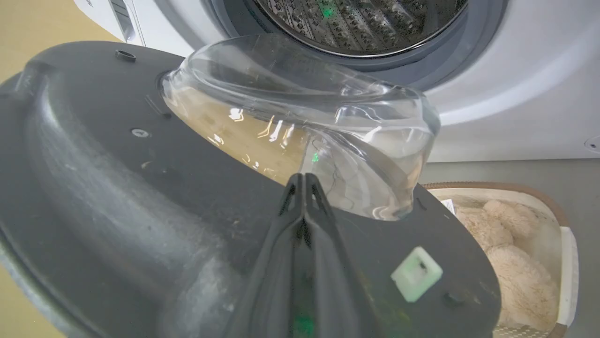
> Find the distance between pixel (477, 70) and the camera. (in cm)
Approximately 26.6 cm
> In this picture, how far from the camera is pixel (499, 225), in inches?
Approximately 15.2 in
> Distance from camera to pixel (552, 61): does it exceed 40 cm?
No
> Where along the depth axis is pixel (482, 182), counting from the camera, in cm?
Approximately 37.6 cm
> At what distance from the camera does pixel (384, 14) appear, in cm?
Approximately 56.6 cm
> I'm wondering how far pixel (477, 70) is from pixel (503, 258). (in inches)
Approximately 11.0 in
